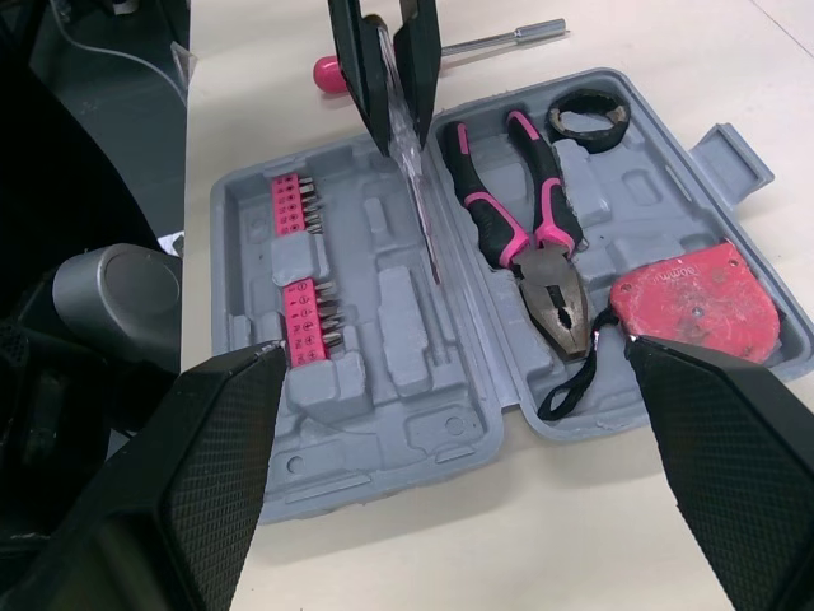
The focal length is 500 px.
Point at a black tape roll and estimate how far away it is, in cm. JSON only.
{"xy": [583, 101], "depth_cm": 28.4}
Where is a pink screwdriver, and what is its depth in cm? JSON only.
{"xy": [328, 79], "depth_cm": 32.7}
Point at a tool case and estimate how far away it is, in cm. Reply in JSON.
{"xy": [402, 410], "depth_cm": 21.3}
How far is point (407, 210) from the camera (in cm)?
26.4
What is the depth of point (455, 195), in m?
0.262
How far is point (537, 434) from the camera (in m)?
0.203
